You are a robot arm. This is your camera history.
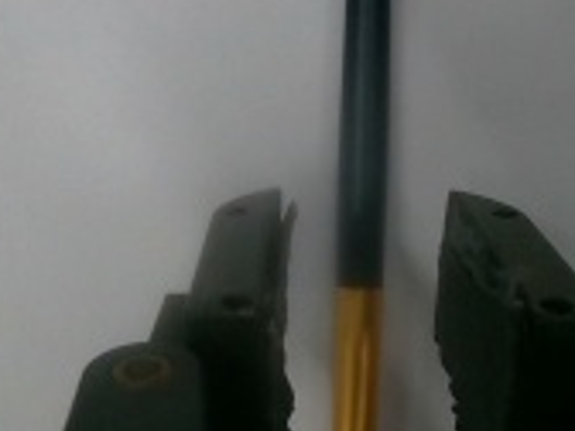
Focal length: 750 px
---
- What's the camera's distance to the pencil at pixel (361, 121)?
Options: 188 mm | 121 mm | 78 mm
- 121 mm
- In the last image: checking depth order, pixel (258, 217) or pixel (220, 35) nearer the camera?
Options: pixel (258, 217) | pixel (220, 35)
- pixel (258, 217)
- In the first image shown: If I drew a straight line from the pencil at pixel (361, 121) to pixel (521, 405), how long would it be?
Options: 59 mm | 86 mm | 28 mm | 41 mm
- 59 mm
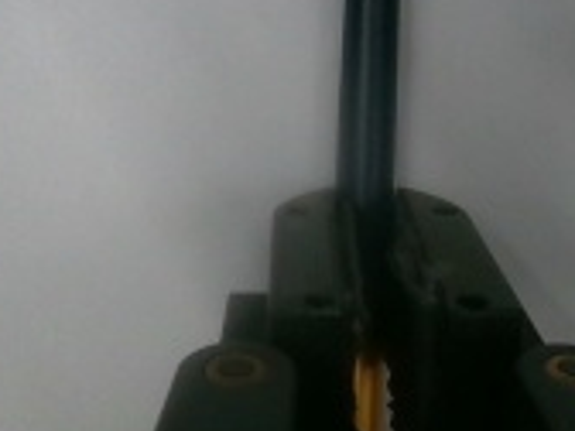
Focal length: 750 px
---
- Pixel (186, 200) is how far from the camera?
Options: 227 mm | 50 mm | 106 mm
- 106 mm
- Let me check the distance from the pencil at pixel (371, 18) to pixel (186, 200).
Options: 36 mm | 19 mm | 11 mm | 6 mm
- 36 mm
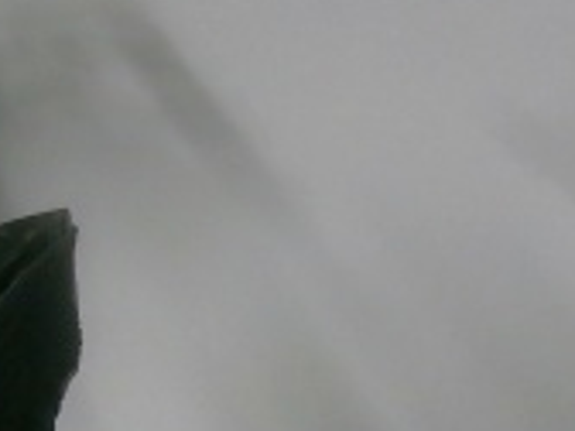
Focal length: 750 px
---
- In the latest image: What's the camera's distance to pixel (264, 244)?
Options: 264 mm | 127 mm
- 264 mm
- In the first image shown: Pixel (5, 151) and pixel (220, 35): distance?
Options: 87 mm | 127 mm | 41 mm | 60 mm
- 41 mm
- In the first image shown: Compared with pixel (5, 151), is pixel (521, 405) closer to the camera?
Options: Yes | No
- Yes
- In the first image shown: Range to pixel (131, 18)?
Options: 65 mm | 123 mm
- 123 mm
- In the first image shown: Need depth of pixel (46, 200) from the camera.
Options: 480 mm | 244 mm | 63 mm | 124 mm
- 124 mm
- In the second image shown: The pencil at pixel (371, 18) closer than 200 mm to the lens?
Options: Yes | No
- Yes
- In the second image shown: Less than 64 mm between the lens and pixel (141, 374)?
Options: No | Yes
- No
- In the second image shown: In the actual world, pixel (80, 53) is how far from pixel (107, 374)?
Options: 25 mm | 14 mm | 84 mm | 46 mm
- 46 mm
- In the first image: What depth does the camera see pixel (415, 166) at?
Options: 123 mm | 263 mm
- 123 mm
